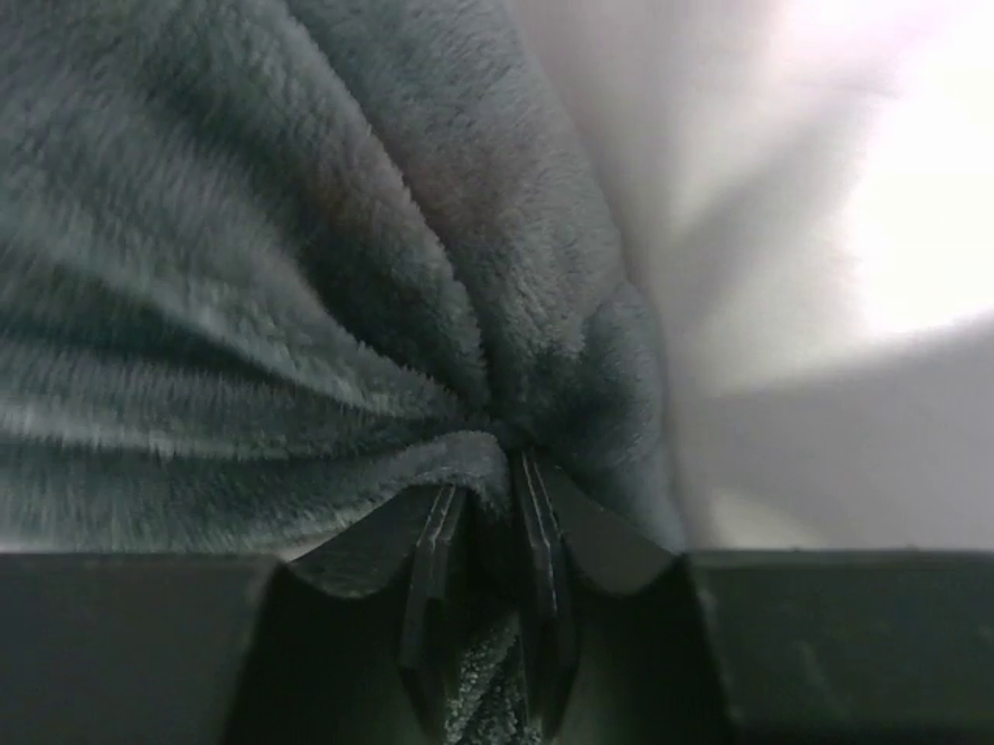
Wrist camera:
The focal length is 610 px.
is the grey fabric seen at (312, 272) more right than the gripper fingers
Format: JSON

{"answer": false}

